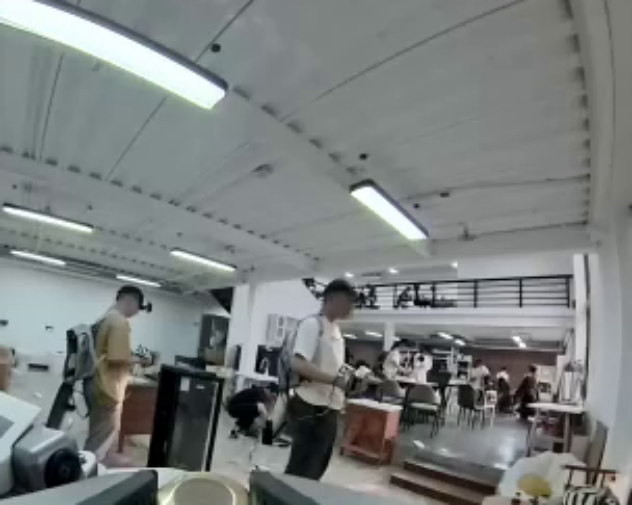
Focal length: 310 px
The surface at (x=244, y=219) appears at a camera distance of 14 ft.
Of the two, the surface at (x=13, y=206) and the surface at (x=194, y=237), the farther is the surface at (x=194, y=237).
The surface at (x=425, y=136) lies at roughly 8 ft from the camera.
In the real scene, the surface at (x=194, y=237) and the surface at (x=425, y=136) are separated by 12 ft, point to point.
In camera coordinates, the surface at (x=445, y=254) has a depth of 14 ft.
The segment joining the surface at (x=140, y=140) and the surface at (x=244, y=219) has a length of 6 ft.
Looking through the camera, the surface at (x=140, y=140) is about 8 ft away.
